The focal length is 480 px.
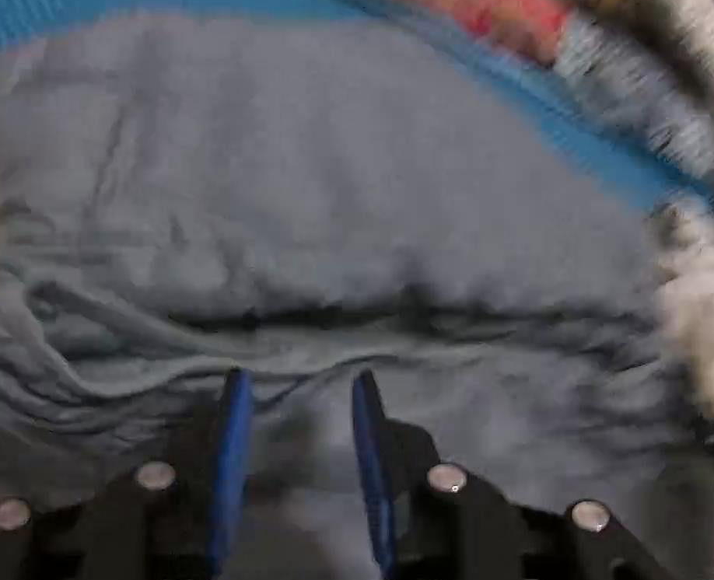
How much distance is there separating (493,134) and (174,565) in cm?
31.8

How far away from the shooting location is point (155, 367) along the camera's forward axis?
0.548ft

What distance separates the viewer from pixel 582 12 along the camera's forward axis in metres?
0.586

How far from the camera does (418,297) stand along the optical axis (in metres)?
0.217

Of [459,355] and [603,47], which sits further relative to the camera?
[603,47]

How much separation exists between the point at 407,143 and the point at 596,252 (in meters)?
0.148

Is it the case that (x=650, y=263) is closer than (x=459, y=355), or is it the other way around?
(x=459, y=355)

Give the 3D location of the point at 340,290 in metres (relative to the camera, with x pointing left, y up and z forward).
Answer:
(0.007, 0.000, 0.195)

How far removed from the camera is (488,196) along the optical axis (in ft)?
0.858

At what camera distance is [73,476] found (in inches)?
5.45

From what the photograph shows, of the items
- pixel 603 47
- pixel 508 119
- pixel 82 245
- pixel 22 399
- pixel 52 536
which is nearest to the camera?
pixel 52 536

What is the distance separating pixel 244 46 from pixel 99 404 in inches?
8.22

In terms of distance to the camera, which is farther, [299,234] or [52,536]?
[299,234]

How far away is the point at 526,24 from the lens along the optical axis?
52.2cm

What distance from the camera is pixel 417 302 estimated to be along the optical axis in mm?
219

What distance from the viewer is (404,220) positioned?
0.220 m

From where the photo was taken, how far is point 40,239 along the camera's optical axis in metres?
0.152

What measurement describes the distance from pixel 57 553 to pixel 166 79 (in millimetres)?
219

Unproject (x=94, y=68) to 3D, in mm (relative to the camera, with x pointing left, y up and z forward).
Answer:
(130, 113, 198)

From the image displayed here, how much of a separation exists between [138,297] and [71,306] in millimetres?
26

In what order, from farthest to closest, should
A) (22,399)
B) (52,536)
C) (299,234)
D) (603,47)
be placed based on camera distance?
1. (603,47)
2. (299,234)
3. (22,399)
4. (52,536)

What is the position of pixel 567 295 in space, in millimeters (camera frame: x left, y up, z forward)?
(-123, -3, 261)

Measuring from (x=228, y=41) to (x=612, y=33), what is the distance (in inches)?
26.74
